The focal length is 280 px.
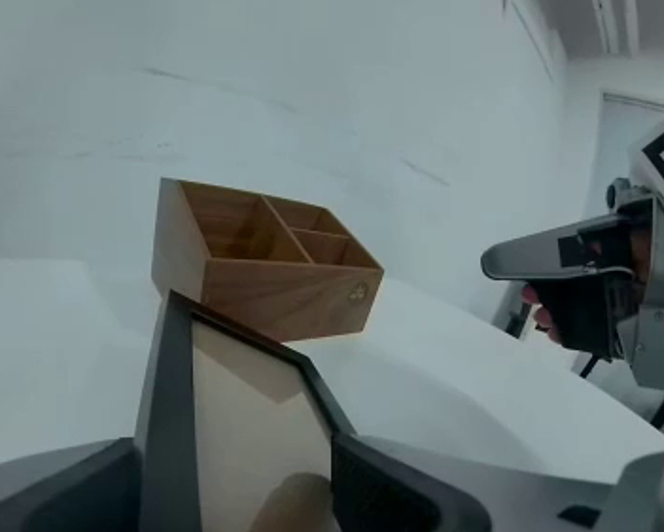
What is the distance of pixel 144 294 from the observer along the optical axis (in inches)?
9.82

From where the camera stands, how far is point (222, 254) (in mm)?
283

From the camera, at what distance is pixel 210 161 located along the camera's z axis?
52.4 cm

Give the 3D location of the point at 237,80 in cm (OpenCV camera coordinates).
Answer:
(-16.5, -37.9, 51.0)

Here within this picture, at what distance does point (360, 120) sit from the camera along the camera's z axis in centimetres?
74.1

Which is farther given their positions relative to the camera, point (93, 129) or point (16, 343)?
point (93, 129)

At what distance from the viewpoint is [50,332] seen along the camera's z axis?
14.0 cm

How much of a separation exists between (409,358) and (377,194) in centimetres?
63.9

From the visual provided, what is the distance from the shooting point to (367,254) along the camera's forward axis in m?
0.31

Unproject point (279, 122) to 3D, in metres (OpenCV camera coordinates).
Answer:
(-0.101, -0.317, 0.596)

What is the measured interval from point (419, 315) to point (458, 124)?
0.90 meters

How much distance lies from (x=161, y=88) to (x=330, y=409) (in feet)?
1.89

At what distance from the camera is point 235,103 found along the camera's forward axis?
1.710ft

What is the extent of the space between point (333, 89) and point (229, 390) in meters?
0.73

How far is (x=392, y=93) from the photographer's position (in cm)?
78.9

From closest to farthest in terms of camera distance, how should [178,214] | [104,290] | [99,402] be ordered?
[99,402], [178,214], [104,290]

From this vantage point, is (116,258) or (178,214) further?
(116,258)

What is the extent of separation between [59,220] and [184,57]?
385mm

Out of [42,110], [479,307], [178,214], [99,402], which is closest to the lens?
[99,402]

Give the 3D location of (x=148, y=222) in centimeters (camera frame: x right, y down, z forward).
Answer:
(-34.4, -9.4, 47.2)

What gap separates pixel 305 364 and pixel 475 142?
129.8 centimetres

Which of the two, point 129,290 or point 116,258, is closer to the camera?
point 129,290

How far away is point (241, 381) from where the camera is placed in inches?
4.79
